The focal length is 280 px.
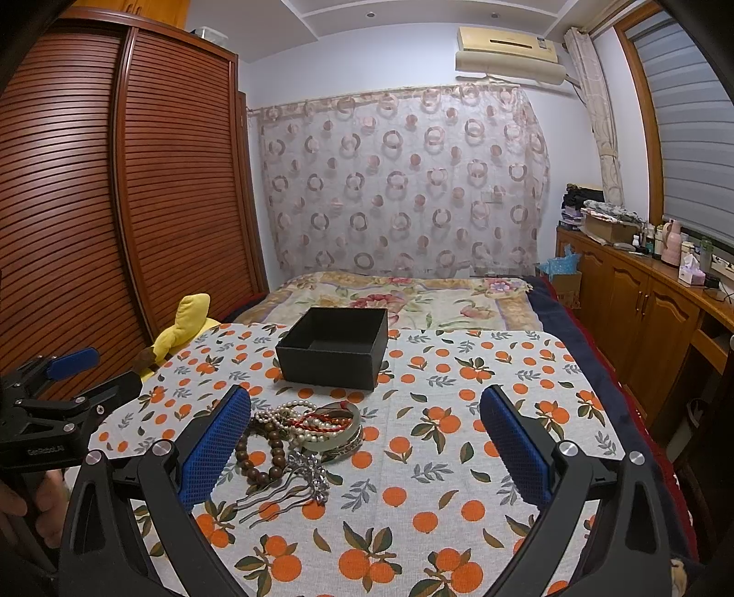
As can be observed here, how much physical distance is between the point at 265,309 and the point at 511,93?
2279 millimetres

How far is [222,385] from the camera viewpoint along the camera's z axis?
0.371 metres

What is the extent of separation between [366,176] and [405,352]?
6.316ft

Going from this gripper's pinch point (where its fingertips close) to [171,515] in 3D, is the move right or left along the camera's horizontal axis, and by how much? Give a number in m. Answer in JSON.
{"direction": "left", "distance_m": 0.045}

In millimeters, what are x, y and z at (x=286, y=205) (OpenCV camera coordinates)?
(-670, -884, 2206)

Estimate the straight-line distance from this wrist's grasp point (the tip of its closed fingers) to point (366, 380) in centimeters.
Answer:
21.8

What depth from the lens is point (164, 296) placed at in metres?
0.839

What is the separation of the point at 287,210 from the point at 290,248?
0.332 m

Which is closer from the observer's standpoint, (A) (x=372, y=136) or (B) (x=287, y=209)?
(A) (x=372, y=136)

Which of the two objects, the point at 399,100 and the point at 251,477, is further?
the point at 399,100

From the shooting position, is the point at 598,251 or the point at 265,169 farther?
the point at 265,169

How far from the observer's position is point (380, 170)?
1.970 metres

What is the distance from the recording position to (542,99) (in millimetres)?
1418

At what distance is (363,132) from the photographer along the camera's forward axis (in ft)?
6.128

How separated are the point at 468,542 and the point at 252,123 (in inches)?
108.72

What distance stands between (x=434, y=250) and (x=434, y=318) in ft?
3.817

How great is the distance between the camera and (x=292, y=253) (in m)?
2.377

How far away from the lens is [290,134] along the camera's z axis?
1.946 metres

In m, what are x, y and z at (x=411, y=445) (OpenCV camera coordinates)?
(0.046, 0.138, 0.262)

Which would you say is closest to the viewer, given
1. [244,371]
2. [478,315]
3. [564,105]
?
[244,371]

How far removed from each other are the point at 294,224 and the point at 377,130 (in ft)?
3.410

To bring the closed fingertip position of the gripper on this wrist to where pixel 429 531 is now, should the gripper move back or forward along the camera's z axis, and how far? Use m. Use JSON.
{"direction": "forward", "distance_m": 0.043}

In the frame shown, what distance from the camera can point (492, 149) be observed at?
1705mm

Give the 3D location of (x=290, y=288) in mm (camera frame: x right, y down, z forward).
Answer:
(-396, -115, 1451)

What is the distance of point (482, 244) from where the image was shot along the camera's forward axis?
203.0cm

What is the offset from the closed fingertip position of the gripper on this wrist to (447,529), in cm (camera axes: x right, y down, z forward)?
(6.5, 14.1, 4.2)

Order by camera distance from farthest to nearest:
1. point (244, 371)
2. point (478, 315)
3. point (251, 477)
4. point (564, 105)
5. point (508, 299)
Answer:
point (564, 105) → point (508, 299) → point (478, 315) → point (244, 371) → point (251, 477)
